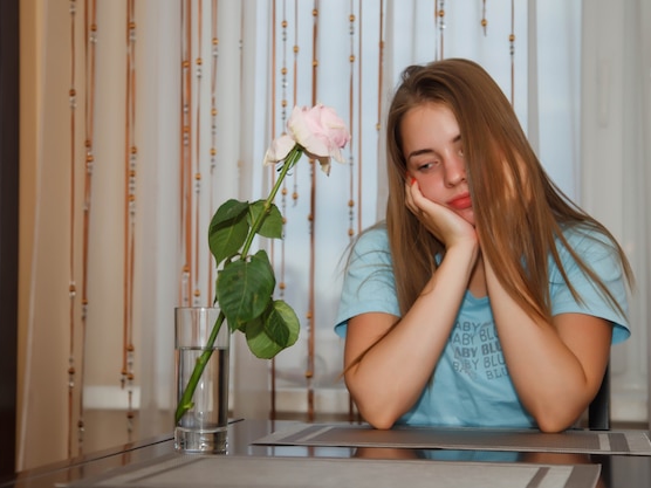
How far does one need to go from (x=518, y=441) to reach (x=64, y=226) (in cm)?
173

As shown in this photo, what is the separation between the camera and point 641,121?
7.62 ft

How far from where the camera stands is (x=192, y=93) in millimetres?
2536

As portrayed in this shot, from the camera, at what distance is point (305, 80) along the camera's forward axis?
2.50 meters

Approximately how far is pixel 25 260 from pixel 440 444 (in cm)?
179

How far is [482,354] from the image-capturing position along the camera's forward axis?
1602mm

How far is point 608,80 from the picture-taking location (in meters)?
2.36

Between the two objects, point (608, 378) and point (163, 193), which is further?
point (163, 193)

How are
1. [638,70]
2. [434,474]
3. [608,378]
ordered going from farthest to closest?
[638,70], [608,378], [434,474]

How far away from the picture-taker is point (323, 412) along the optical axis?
2439mm

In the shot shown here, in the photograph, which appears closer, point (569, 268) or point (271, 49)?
point (569, 268)

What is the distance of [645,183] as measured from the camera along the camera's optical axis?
90.8 inches

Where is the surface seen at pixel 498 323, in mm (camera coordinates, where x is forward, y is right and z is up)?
(1486, 262, -121)

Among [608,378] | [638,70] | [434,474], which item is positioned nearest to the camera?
[434,474]

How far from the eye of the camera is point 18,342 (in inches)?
103

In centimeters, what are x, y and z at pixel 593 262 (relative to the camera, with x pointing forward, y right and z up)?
(162, 44, -3)

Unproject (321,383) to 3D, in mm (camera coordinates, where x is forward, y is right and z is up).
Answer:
(2436, -10, -347)

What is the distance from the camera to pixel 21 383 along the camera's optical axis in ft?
8.61

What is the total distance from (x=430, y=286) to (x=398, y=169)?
0.29m

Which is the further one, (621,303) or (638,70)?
(638,70)

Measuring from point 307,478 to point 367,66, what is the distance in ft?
5.76

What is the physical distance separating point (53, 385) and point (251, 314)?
178 cm

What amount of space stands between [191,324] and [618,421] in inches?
63.2
